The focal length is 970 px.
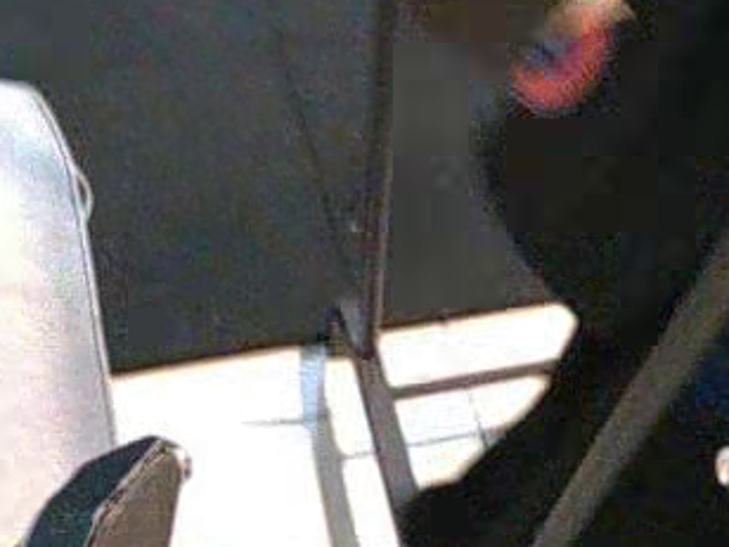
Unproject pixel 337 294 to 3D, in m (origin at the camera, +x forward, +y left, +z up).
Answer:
(1.058, 0.029, -0.024)

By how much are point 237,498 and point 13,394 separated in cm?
40.0

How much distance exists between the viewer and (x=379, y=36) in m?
0.619

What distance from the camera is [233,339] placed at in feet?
3.325

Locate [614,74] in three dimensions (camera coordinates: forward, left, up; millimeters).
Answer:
(319, -82, 65)

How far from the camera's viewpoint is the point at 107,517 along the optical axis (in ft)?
0.290

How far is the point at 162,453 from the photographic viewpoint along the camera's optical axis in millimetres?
105

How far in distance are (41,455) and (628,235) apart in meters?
0.344

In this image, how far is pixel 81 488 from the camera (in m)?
0.094

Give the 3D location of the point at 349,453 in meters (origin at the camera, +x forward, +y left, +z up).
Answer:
(0.945, 0.015, -0.178)

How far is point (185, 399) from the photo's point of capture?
0.972 metres

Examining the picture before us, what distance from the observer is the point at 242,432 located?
0.952 m

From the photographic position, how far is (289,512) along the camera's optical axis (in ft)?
2.956

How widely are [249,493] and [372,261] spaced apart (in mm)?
291

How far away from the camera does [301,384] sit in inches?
39.03
